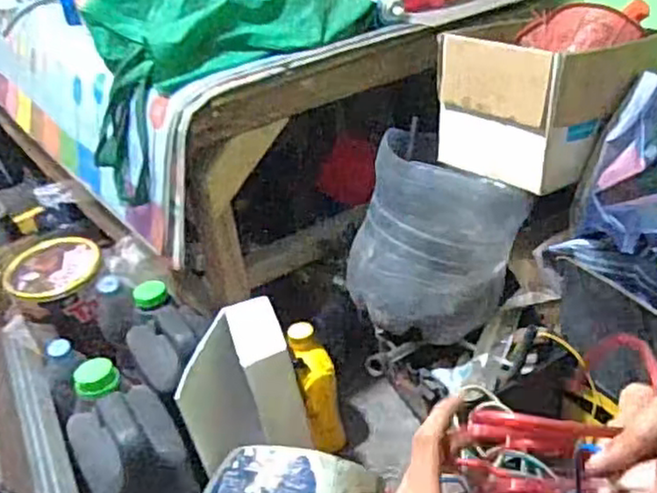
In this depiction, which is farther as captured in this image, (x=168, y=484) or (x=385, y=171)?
(x=385, y=171)

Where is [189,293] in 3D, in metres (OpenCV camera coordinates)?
(-0.223, 0.075, 1.121)

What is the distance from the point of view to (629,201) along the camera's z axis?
80.9 centimetres

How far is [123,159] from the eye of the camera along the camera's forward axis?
3.280ft

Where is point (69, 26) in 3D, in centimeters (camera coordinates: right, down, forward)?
(-45.6, -38.9, 124.7)

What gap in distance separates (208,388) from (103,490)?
0.164 metres

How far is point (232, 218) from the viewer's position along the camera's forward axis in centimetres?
100.0

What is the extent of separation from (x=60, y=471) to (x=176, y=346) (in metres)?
0.224

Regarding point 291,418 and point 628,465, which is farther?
point 291,418

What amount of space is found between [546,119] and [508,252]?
221mm

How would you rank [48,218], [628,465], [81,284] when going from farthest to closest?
[48,218]
[81,284]
[628,465]

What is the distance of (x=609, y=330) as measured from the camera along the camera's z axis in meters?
0.876

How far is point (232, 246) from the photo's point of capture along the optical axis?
1023 millimetres

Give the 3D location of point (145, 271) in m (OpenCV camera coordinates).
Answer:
(-0.286, 0.039, 1.098)

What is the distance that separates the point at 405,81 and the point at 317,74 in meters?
0.152

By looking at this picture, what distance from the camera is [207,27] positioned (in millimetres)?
922

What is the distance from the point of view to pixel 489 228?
3.163 feet

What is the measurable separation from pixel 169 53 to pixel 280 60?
14.2 centimetres

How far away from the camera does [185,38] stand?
0.902 meters

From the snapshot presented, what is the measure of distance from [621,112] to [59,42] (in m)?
0.951

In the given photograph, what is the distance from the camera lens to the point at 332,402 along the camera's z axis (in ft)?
3.523

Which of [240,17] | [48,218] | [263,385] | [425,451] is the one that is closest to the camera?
[425,451]
